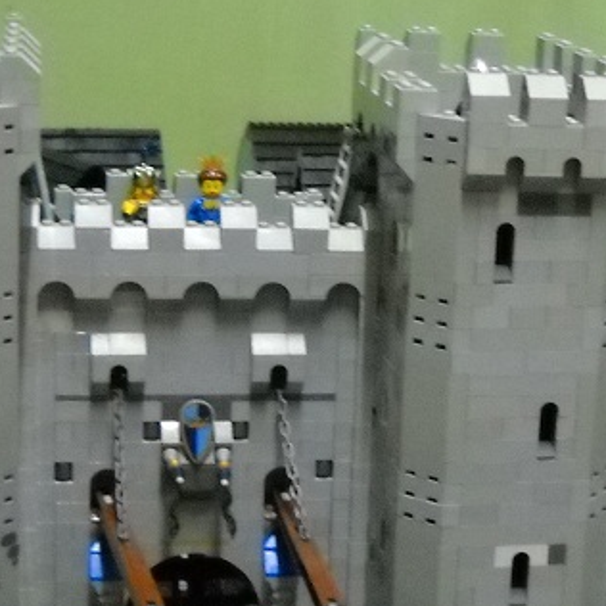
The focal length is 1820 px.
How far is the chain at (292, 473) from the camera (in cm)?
82.7
